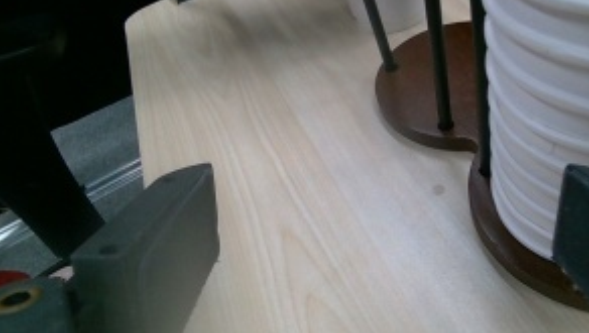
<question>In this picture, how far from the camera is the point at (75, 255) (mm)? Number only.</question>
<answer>67</answer>
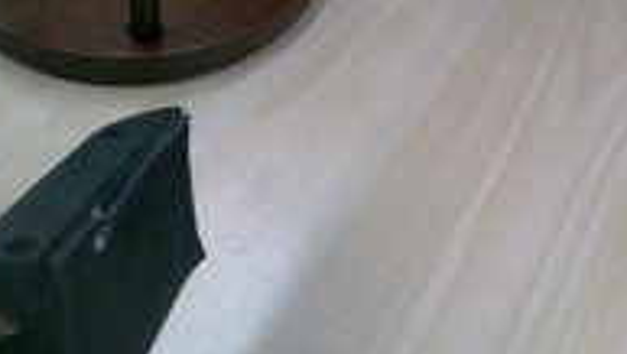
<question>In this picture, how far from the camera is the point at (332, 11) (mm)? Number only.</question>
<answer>206</answer>
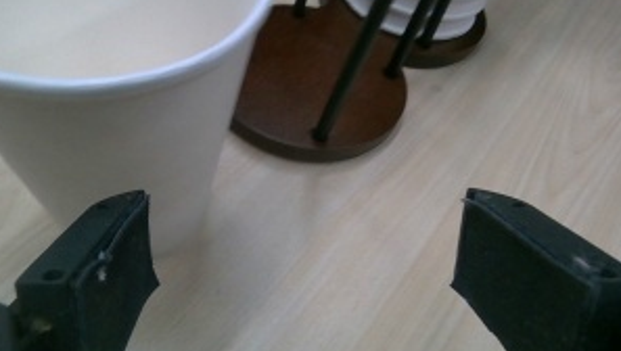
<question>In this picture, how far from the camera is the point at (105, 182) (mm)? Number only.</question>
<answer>121</answer>
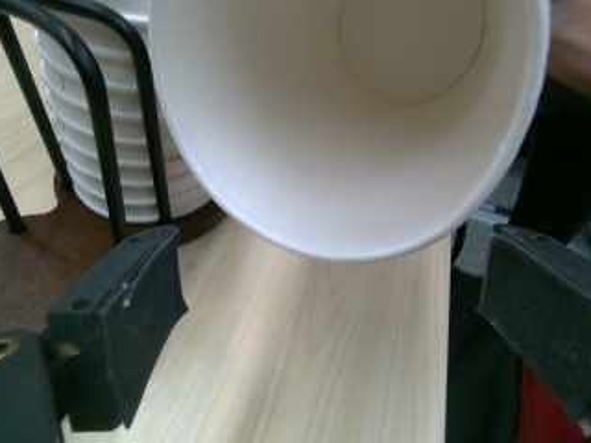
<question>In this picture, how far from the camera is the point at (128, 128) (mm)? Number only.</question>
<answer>180</answer>
